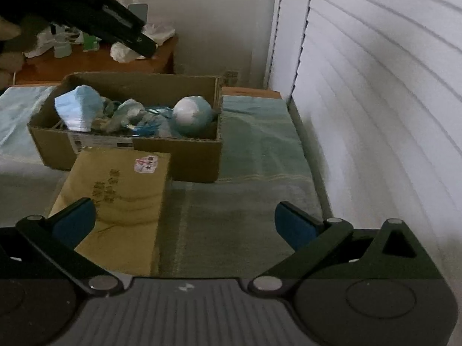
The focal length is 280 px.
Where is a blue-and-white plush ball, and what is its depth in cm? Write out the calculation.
Position in the image: (193, 116)
Edges: (176, 130), (206, 100)
Size in the image = sqrt((206 - 176)^2 + (130 - 100)^2) = 42 px
Actual size ≈ 4.8 cm
Depth = focal length * actual size / size in the image = 280 * 4.8 / 42 = 32.0 cm
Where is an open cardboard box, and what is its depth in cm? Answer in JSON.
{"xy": [195, 158], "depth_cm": 28.9}
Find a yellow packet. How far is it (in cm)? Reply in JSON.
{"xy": [120, 202], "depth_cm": 21.9}
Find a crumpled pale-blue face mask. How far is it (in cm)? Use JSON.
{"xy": [78, 107], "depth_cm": 27.7}
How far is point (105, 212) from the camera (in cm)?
21.0
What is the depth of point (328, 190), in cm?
30.8
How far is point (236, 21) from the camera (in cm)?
90.7
